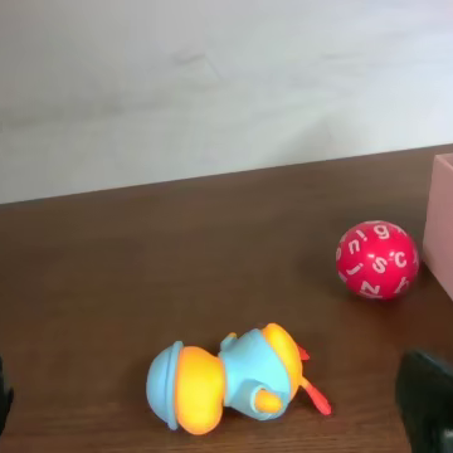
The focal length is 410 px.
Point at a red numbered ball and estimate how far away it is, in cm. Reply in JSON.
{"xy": [376, 252], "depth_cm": 31.8}
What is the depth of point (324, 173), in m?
0.58
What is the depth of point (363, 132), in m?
0.59
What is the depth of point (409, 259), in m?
0.32
